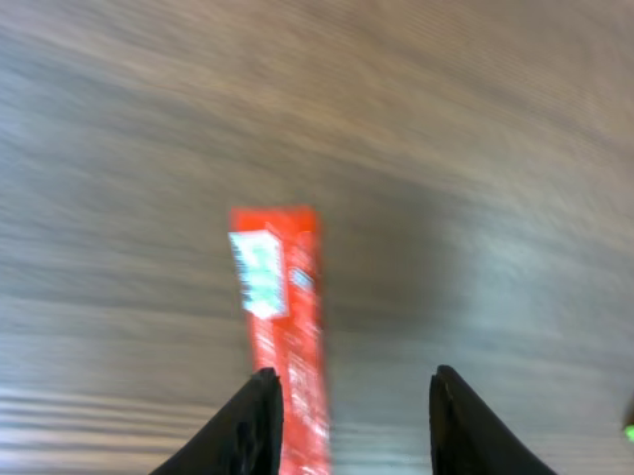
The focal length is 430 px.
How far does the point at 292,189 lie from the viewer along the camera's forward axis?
0.185m

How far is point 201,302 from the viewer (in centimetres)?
18.1

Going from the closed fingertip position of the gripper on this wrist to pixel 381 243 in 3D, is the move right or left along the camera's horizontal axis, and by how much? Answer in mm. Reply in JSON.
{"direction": "right", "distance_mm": 22}

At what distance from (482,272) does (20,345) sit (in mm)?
204

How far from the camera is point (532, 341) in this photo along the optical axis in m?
0.238

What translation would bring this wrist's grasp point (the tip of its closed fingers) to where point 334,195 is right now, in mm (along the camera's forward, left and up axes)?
(96, 0, 52)

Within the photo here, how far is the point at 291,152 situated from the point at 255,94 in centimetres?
2.7

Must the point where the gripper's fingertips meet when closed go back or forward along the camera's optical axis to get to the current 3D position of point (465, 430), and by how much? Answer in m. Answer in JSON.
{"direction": "back", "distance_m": 0.030}

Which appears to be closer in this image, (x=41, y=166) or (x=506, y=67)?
(x=41, y=166)

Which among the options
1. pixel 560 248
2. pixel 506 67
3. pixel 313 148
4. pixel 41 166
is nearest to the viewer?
pixel 41 166

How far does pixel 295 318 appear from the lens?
0.629ft

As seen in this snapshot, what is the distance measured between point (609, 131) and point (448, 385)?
23.1 cm

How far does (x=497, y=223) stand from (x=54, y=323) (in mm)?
203

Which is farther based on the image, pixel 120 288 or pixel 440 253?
pixel 440 253

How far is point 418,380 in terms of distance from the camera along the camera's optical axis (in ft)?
0.715

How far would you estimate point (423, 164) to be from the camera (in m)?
0.202

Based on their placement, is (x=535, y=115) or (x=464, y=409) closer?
(x=464, y=409)

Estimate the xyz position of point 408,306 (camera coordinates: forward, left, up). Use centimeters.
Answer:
(21.0, -4.6, -3.4)

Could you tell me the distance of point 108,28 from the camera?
6.25 inches

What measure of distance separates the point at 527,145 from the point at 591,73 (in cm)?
6.0

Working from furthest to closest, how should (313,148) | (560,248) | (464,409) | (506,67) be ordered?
1. (560,248)
2. (506,67)
3. (313,148)
4. (464,409)

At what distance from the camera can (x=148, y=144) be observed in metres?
0.167

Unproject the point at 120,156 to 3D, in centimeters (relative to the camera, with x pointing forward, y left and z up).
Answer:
(16.6, 7.2, 3.0)

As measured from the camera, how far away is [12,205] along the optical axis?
158mm

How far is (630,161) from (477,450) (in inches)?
10.26

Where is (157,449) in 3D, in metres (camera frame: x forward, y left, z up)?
(0.184, 0.066, -0.088)

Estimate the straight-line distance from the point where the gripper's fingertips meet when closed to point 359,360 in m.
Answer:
0.115
